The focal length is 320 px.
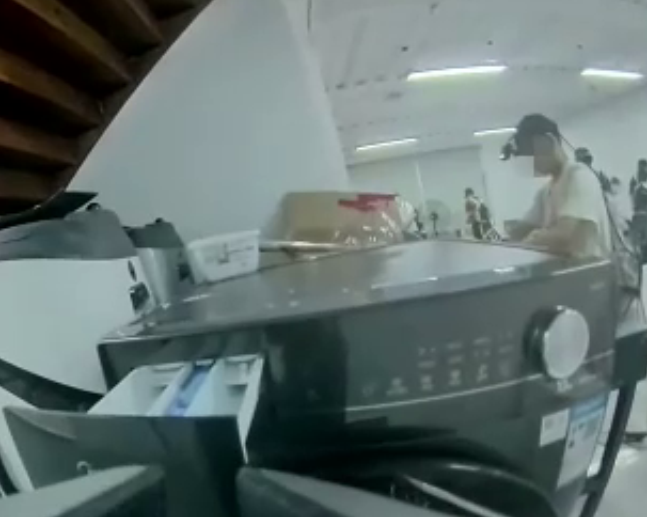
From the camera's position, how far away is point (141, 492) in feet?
0.232

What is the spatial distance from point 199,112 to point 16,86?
0.938 metres

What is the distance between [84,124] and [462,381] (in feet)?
6.423

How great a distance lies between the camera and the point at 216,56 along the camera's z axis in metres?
1.631

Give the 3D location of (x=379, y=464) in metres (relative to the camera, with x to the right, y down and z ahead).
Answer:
(0.064, 0.188, 0.279)

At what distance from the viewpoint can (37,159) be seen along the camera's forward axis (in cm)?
119.9

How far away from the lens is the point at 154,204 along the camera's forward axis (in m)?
1.620

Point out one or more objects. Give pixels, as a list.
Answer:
- drawer [182, 392]

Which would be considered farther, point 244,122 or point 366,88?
point 366,88

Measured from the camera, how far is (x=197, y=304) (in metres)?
0.432

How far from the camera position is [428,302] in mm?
296

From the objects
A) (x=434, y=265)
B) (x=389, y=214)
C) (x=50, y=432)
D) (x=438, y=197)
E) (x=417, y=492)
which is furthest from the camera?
(x=438, y=197)

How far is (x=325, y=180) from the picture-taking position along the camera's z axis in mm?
1851

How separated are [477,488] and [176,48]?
210.8 centimetres

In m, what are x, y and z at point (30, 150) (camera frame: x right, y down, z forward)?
(-1.303, -0.592, 1.100)

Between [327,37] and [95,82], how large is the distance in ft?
7.705

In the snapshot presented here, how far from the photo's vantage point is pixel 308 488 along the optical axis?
8.3cm

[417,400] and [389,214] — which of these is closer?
[417,400]
